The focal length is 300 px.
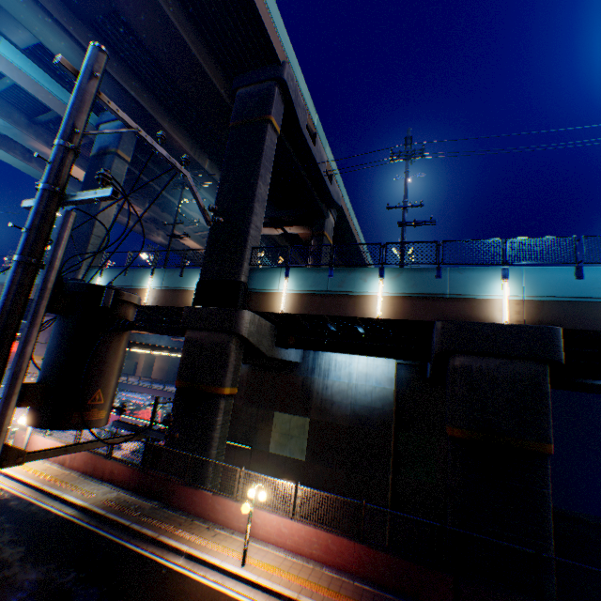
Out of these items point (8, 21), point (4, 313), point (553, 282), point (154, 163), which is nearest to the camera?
point (4, 313)

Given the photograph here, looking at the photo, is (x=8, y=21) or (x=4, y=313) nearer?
(x=4, y=313)

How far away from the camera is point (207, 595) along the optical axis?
345 inches

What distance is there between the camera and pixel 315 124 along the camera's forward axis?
85.3 feet

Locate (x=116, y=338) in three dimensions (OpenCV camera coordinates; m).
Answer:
(-2.21, 0.46, 3.61)

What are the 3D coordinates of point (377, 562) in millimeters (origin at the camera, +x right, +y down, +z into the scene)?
(2568, 8700, 9961)

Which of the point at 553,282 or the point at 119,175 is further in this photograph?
the point at 119,175

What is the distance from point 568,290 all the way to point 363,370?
43.7 feet

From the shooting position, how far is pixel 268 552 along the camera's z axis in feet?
35.4

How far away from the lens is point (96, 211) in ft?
76.3

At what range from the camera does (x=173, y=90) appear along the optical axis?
2297 cm

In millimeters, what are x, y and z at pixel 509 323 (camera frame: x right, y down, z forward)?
(8099, 892, 11648)

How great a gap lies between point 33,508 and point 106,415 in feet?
45.2

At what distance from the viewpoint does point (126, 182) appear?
3444 cm

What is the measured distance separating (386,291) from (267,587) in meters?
11.8

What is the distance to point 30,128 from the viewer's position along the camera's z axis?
1027 inches

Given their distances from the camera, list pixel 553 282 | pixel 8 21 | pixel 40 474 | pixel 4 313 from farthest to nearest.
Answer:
1. pixel 8 21
2. pixel 40 474
3. pixel 553 282
4. pixel 4 313

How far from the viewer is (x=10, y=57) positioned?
72.3ft

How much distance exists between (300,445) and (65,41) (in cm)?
3091

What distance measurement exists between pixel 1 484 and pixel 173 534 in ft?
30.1

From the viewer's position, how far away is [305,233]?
40.5 meters

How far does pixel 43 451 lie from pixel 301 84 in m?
27.0

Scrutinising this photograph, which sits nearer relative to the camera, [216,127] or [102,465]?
[102,465]
